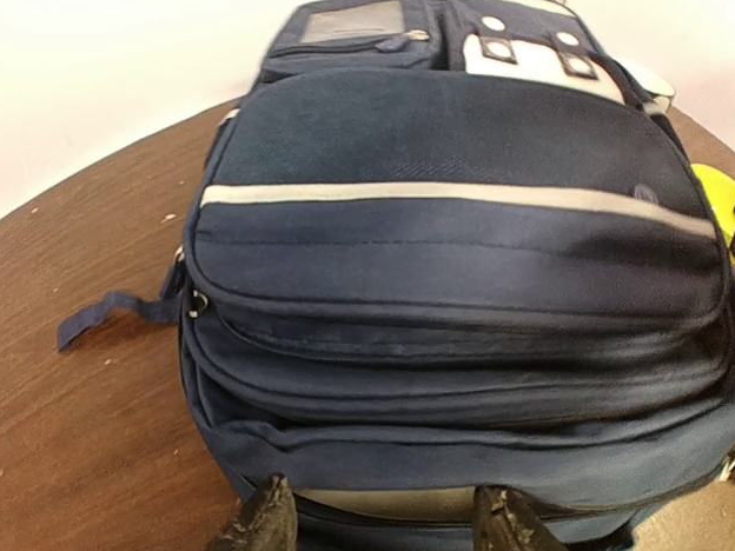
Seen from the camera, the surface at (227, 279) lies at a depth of 11 centimeters.
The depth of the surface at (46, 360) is 24 centimeters.
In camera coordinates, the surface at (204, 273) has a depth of 11 centimeters.
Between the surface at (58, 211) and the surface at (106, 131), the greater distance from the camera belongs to the surface at (106, 131).
